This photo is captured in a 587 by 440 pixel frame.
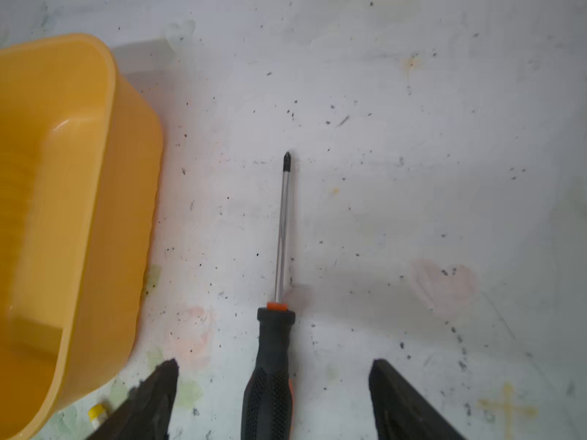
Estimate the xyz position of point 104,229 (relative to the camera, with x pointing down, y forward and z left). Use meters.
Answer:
(0.006, 0.146, 0.119)

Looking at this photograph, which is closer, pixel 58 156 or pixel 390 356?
pixel 390 356

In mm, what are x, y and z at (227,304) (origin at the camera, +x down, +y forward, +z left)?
(60, 181, 50)

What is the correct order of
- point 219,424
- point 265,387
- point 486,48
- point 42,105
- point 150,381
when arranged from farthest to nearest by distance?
point 42,105 > point 486,48 > point 219,424 > point 265,387 > point 150,381

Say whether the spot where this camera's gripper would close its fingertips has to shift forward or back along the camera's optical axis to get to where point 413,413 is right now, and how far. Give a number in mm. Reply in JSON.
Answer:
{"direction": "back", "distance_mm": 25}

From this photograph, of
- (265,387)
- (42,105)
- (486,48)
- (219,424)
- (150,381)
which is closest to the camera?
(150,381)

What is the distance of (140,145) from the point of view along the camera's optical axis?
0.18 metres

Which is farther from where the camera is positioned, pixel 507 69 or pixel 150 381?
pixel 507 69

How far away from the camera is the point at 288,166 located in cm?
18.7

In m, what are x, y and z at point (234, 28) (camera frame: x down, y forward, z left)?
(-0.164, 0.228, 0.055)

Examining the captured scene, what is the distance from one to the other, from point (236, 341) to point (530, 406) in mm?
179

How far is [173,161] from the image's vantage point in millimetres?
211

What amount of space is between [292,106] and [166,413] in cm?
19.9

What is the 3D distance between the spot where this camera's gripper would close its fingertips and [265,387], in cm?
6.9

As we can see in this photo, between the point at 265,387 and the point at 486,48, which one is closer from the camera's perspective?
the point at 265,387

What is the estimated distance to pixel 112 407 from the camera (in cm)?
17.7

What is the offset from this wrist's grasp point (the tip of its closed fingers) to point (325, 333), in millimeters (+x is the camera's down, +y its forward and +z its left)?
(19, 76, -30)

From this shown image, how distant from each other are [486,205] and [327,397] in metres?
0.16

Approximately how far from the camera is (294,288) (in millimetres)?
176

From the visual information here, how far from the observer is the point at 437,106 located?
18.5cm

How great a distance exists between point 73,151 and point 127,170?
12.9 centimetres

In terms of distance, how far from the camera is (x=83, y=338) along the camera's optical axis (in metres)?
0.13

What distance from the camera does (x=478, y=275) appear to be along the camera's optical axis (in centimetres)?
16.2

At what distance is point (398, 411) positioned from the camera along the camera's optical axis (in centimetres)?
7.3

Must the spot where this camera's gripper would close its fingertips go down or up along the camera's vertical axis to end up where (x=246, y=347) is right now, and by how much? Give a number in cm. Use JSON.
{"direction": "down", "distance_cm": 3.3}

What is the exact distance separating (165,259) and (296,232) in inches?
4.34

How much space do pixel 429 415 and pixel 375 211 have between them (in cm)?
12.6
